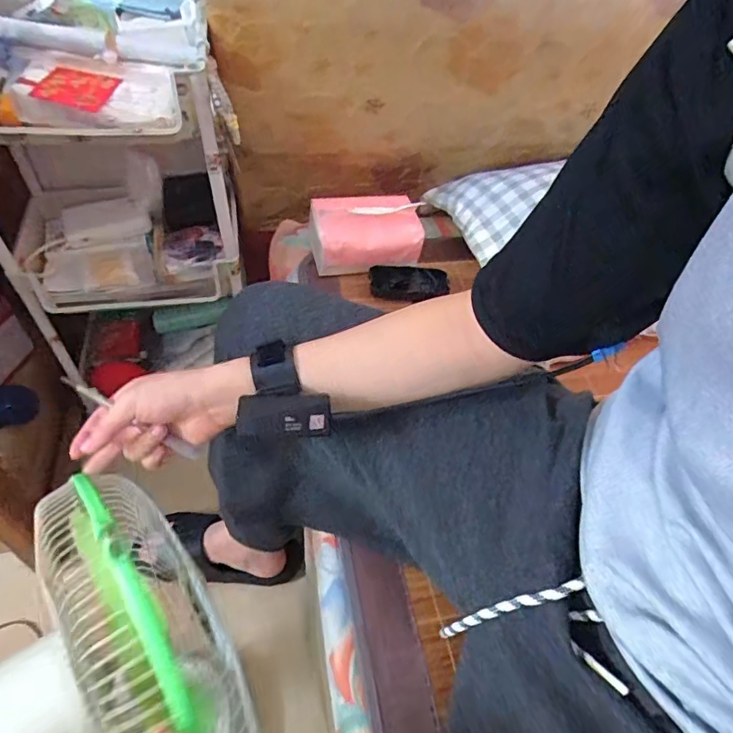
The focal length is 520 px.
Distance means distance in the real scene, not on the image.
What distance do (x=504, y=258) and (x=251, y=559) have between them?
1.945 feet

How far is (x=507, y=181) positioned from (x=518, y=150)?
2.02 inches

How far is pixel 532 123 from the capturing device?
75.4 cm

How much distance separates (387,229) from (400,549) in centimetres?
42.2

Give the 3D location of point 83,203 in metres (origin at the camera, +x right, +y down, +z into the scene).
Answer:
(-0.435, -0.251, 0.804)

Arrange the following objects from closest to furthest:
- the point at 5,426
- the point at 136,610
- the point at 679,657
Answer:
the point at 679,657 < the point at 136,610 < the point at 5,426

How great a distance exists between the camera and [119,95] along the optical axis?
0.57m

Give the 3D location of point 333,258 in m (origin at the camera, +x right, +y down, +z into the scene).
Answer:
(-0.046, -0.151, 0.730)

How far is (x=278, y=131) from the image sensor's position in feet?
2.32

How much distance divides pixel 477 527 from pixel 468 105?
1.935 ft

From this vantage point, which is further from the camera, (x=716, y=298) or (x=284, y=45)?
(x=284, y=45)

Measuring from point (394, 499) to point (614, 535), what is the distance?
169mm

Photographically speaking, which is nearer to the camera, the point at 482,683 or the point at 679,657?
the point at 679,657

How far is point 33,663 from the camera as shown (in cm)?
40.7

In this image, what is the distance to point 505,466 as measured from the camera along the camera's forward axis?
0.42m

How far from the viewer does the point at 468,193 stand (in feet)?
2.67

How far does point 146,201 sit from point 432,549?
67.8cm

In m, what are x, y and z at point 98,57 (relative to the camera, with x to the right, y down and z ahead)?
(-0.298, -0.344, 0.583)

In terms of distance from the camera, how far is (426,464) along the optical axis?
436 mm

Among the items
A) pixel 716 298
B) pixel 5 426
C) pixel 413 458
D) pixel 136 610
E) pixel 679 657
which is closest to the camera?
pixel 716 298

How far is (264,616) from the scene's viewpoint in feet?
2.60

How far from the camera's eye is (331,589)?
1.577 feet

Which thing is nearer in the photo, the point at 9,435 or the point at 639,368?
the point at 639,368
